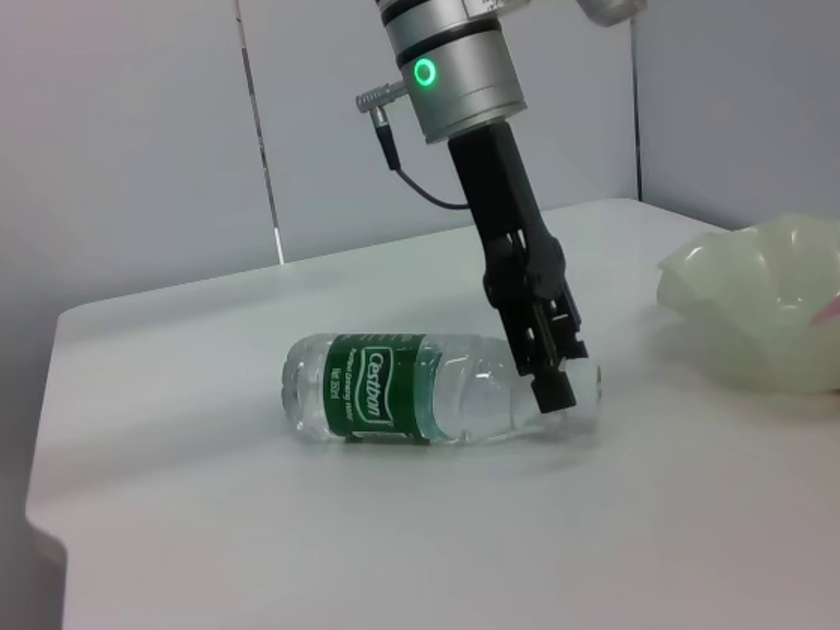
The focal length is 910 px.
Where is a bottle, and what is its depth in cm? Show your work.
Position in the image: (426, 388)
Opposite edges: (282, 385), (599, 392)
Span in pixels = √((599 − 282)² + (392 − 385)²) = 317 px
Actual span ≈ 17.9 cm
Depth = focal length × actual span ÷ span in pixels = 910 × 17.9 ÷ 317 = 51.4 cm
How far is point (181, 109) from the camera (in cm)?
86.9
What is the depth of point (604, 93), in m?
0.982
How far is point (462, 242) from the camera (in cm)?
91.1
